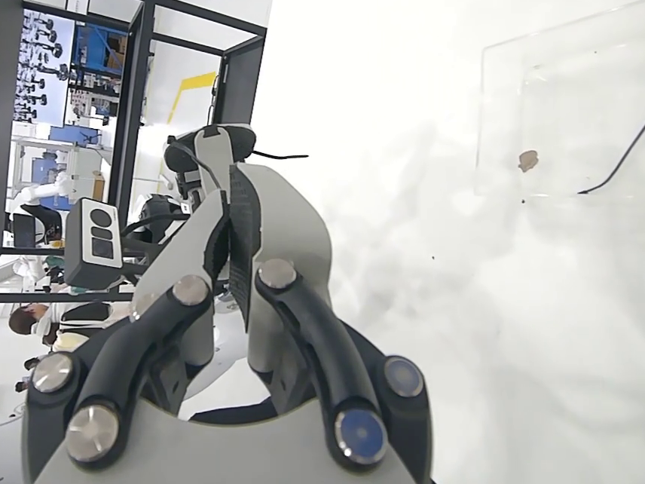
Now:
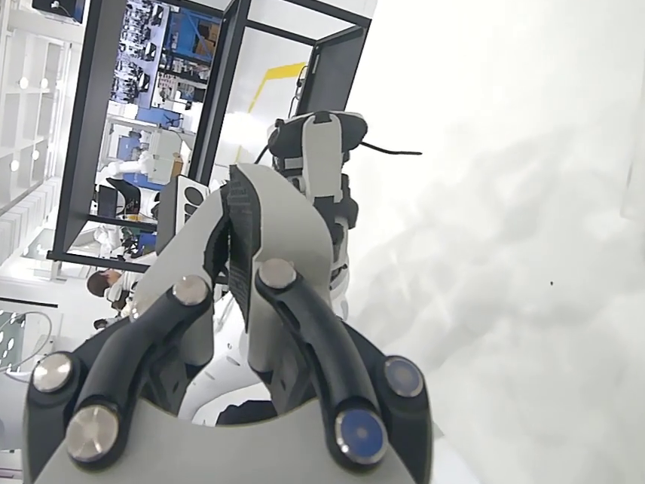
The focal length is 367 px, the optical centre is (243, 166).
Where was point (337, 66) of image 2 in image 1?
[245, 75]
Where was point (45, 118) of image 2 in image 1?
out of view
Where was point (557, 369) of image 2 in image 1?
[445, 334]
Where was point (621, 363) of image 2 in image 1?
[494, 321]
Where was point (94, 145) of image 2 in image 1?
[0, 171]
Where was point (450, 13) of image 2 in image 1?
[334, 21]
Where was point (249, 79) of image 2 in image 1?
[165, 91]
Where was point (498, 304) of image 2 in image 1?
[393, 283]
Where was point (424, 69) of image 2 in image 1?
[317, 74]
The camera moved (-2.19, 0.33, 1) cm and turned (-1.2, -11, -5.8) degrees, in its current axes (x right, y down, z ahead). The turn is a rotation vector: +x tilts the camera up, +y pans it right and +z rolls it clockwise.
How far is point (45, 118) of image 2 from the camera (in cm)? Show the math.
Match in image 1: out of view, so can't triangulate
Estimated depth: about 561.6 cm
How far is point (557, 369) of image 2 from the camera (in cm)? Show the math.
Match in image 1: (445, 334)
Lens distortion: too large to triangulate
Estimated depth: about 22.9 cm
